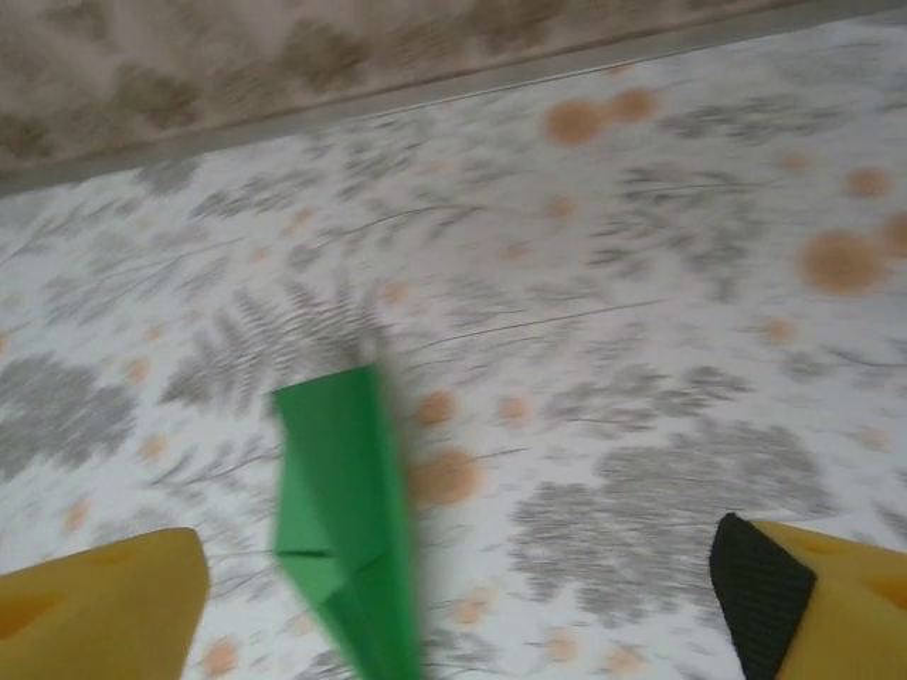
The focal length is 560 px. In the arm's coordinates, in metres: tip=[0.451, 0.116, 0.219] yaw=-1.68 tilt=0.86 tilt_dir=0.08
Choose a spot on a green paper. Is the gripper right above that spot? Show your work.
Green paper: at (342, 546)
Where the gripper would land: (552, 564)
Error right in the picture ≈ -0.099 m
Error up in the picture ≈ 0.010 m
Picture right, in the arm's axes = (cos(yaw), sin(yaw)) = (cos(-1.68), sin(-1.68)) = (-0.109, -0.994)
Picture up, in the arm's axes = (-sin(yaw), cos(yaw)) = (0.994, -0.109)
Move = error right * picture right + error up * picture up = -0.099 * (-0.109, -0.994) + 0.010 * (0.994, -0.109) = (0.021, 0.097) m
Target = tip + move = (0.451, 0.116) + (0.021, 0.097) = (0.472, 0.213) m
Distance to move = sqrt(0.021^2 + 0.097^2) = 0.099 m
Lined up (within 0.02 m)? 0.099 >= 0.02, so no
